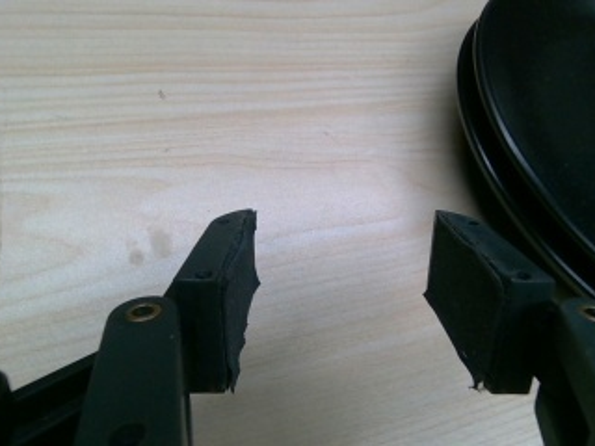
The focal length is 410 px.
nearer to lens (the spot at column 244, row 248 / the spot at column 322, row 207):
spot at column 244, row 248
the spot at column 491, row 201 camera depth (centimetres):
17.3
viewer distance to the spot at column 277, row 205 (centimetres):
15.5
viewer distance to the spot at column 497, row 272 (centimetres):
7.3
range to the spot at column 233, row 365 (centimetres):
7.9
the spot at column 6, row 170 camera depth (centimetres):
14.5
